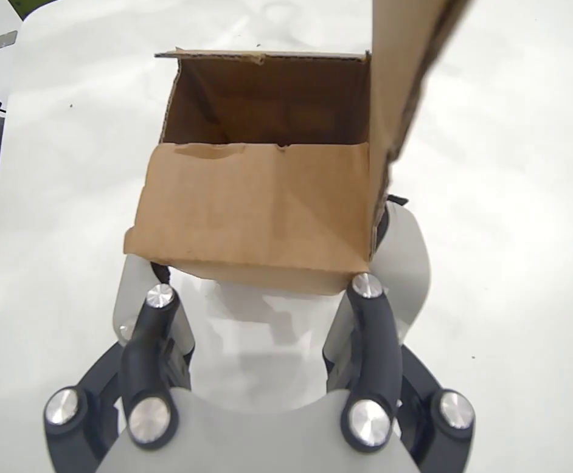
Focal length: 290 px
[INFO] the spot at [150, 280] distance from viewpoint: 9.1 cm
[INFO] front-most of the spot at [465, 431], the spot at [479, 282]: the spot at [465, 431]
[INFO] depth of the spot at [325, 258]: 8.7 cm
[INFO] closer to viewer the spot at [400, 315] vs the spot at [345, 402]: the spot at [345, 402]
[INFO] the spot at [90, 241] depth estimate: 19.4 cm
[INFO] line length the spot at [465, 431] to the spot at [345, 402]: 3.1 cm
